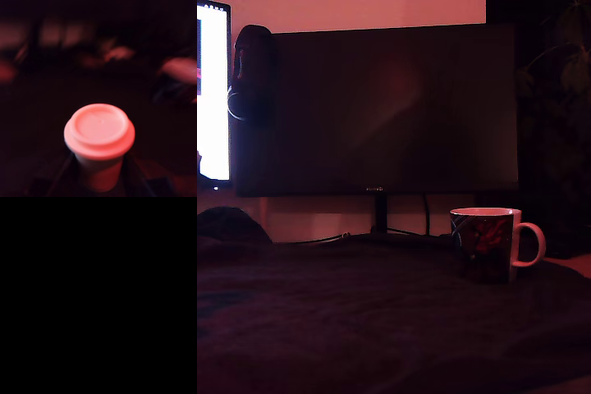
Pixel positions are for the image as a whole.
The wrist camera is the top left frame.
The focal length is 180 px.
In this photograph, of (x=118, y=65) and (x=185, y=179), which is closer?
(x=185, y=179)

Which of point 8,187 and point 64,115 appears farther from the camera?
point 64,115

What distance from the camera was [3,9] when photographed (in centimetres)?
35.8

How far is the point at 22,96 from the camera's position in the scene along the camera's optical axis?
1.143 feet

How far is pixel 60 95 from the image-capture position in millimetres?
380

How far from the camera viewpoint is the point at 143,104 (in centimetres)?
40.4

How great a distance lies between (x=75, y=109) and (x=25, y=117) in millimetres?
92

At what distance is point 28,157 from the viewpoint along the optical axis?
0.810ft

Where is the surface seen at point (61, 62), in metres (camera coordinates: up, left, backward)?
(0.100, 0.102, -0.506)

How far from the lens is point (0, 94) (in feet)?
1.111

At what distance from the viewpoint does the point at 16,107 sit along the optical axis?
1.051 ft

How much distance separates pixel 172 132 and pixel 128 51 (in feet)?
1.250

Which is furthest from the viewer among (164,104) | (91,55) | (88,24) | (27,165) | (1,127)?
(91,55)

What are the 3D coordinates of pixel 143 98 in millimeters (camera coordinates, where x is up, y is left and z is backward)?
(0, -102, -423)

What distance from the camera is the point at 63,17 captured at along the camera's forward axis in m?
0.454

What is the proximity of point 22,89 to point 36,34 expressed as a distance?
0.193 meters

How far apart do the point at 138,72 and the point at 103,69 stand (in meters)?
0.100

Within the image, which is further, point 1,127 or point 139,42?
point 139,42

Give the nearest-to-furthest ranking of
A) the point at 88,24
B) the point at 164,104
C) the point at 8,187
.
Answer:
1. the point at 8,187
2. the point at 164,104
3. the point at 88,24

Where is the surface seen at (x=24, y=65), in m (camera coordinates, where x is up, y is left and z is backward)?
(0.085, 0.189, -0.468)

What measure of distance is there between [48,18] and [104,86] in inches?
8.27

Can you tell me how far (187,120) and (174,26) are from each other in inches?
16.00

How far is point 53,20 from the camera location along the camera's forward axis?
1.487 ft
